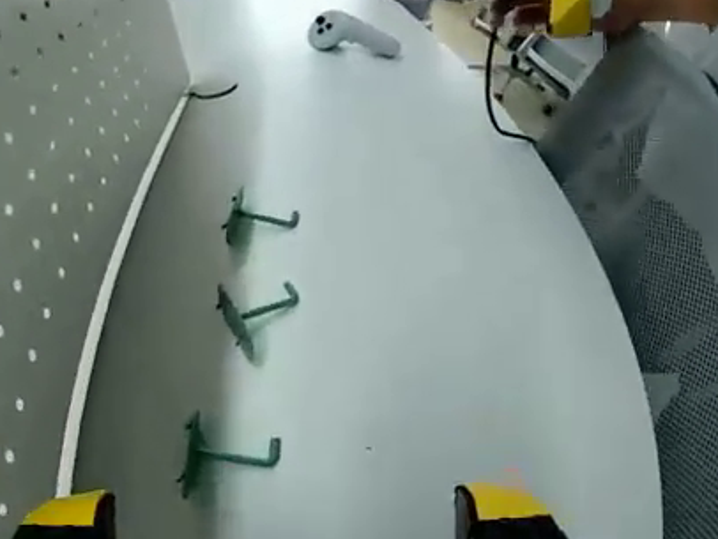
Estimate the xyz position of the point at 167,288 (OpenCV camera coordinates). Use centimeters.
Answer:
(-11.7, 1.0, 20.9)

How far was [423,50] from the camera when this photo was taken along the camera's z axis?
48.0 centimetres

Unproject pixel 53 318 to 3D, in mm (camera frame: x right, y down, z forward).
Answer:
(-155, 21, 144)

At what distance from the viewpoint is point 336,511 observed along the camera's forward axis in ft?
0.469

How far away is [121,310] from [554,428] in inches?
10.45

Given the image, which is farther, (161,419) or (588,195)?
(588,195)

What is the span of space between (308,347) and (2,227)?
16.6 centimetres

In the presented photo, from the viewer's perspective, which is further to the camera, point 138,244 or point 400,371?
point 138,244

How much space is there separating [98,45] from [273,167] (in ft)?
0.553

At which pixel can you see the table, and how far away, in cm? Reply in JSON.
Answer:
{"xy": [455, 331], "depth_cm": 20.4}

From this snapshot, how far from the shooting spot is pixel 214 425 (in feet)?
0.531

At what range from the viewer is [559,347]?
7.99 inches

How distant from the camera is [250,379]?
0.179 m

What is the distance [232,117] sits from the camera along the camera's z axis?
0.335 metres

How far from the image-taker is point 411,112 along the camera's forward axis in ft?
1.150

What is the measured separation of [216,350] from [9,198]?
136mm

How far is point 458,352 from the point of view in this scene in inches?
7.75

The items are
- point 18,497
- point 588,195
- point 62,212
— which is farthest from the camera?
point 588,195
